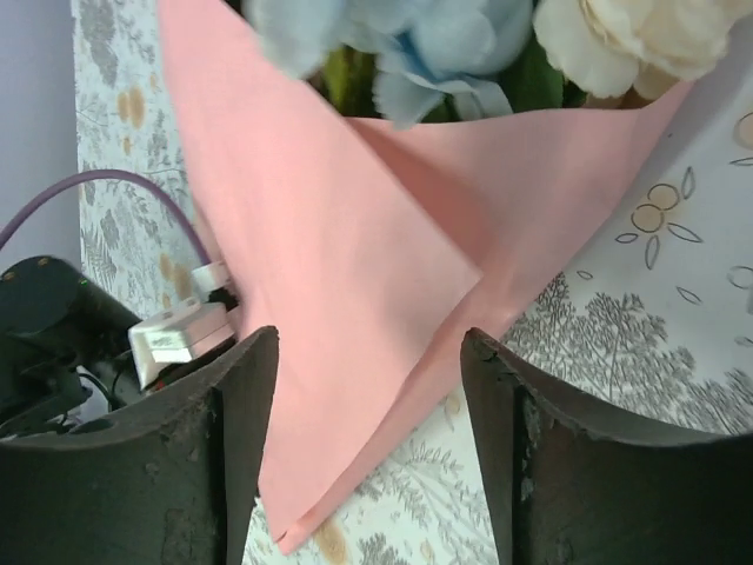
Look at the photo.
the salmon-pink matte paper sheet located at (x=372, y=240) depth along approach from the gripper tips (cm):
4.1
